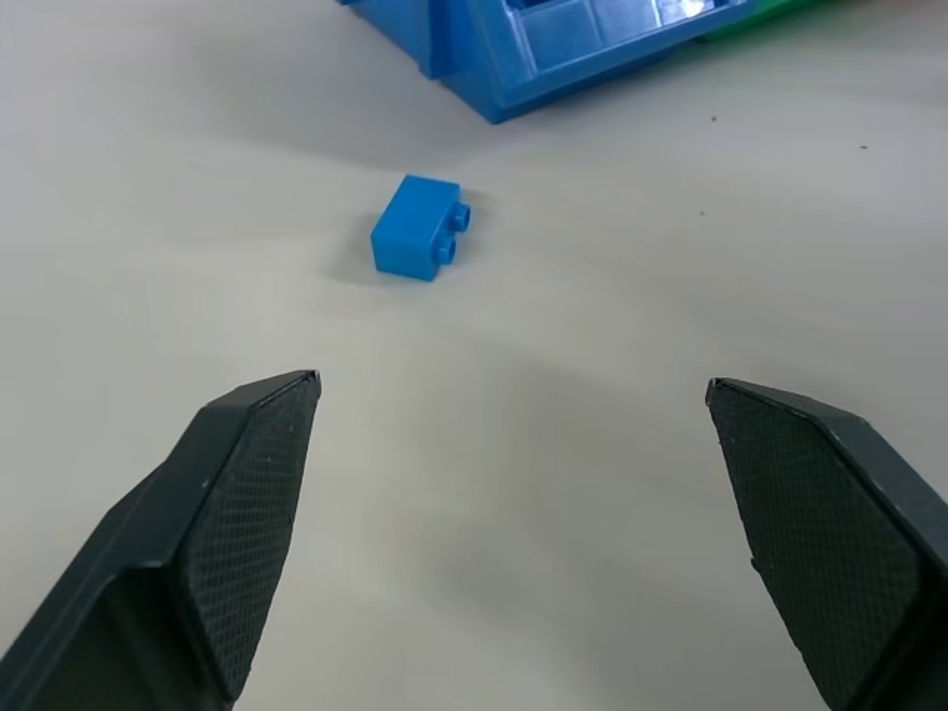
What is the depth value of the blue block? (in m) Answer in JSON. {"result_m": 0.183}
Test: the blue block width greater than 0.05 m? Answer in JSON. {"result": false}
